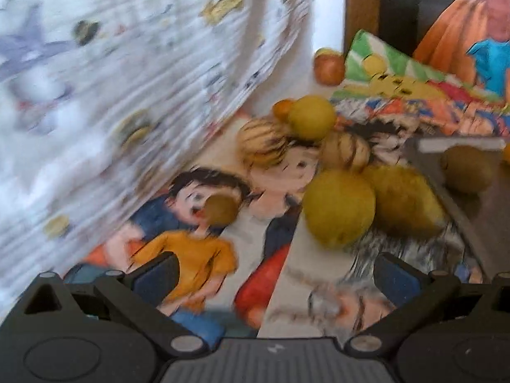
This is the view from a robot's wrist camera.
1. If x were measured leftward from the right edge, which of the lemon near x=339, y=200 and the image centre would have the higher x, the object or the centre?
The centre
2. Within the frame, could more equal-width items be lined up side by side to the right of the lemon near x=339, y=200 than to its left?
No
